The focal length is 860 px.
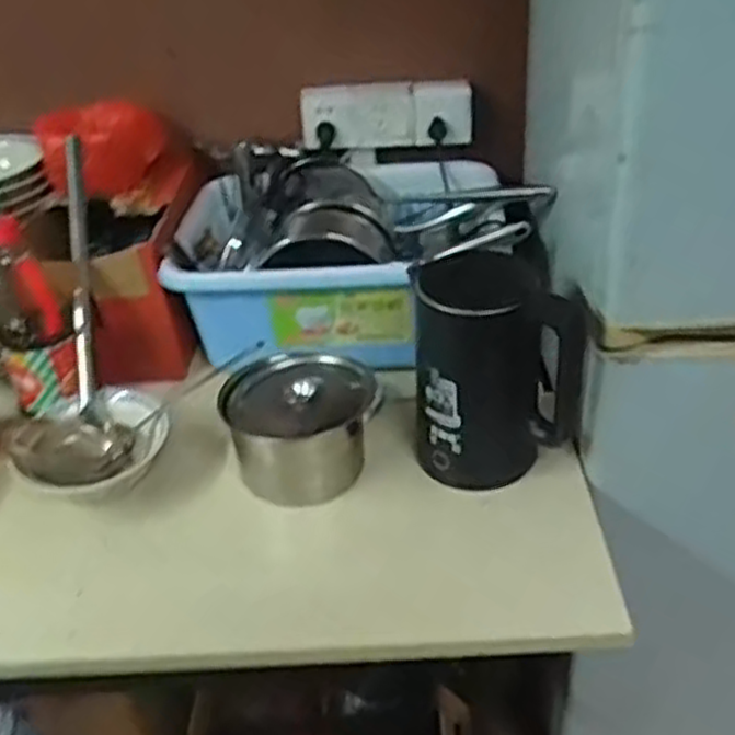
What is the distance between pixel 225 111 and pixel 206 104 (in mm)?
35

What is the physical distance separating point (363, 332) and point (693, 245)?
43.3 centimetres

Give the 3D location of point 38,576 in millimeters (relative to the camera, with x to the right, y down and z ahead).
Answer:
(-367, 234, 958)

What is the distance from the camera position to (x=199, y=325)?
121.1 centimetres

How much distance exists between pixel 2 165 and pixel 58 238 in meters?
0.222

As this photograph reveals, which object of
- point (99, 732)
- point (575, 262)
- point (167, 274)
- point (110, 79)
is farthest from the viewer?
point (110, 79)

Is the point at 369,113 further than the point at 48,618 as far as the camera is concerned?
Yes

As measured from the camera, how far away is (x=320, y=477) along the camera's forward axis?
3.287ft

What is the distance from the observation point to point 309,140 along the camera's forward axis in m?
1.393

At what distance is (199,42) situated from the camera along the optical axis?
1481 millimetres

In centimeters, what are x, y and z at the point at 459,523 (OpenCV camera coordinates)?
(10.5, 17.8, 98.6)

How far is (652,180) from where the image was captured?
93.1 cm

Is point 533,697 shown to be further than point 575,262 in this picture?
Yes

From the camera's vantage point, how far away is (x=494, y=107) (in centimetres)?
131.7

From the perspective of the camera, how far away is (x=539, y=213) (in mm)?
1167

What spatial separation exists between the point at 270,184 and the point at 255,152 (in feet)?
0.180

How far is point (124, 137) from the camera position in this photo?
130.5cm

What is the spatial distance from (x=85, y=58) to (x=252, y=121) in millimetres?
324

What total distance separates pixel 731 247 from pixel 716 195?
0.100 metres

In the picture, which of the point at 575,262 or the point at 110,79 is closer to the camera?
the point at 575,262

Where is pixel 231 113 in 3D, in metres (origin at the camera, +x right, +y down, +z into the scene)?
(-0.250, -0.467, 1.586)

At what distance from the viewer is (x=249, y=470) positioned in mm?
1025

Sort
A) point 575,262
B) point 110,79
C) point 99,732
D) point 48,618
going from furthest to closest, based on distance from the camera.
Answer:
point 110,79
point 99,732
point 575,262
point 48,618
